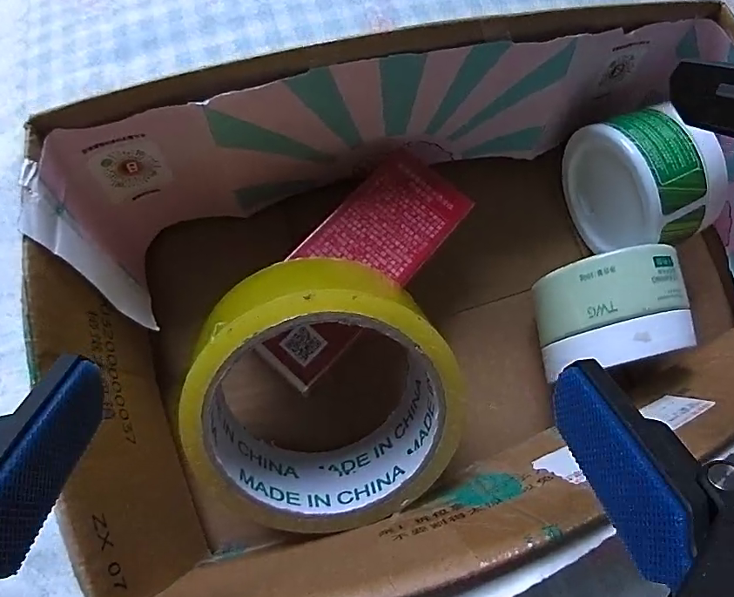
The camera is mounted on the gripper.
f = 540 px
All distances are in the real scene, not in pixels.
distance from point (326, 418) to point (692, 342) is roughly 15.6 cm
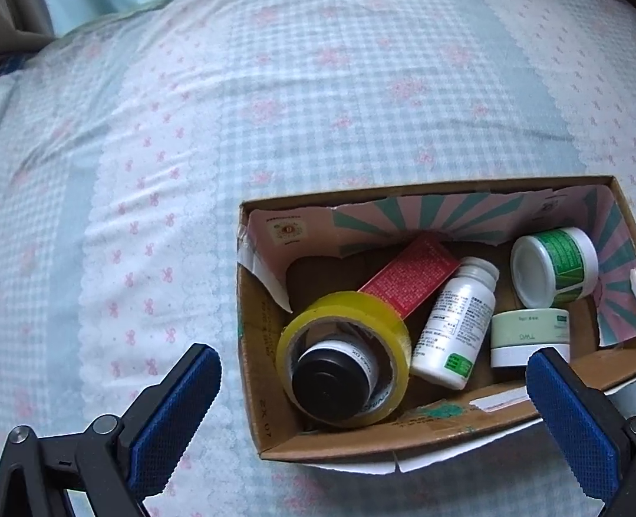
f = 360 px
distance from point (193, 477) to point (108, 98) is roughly 51.4 cm
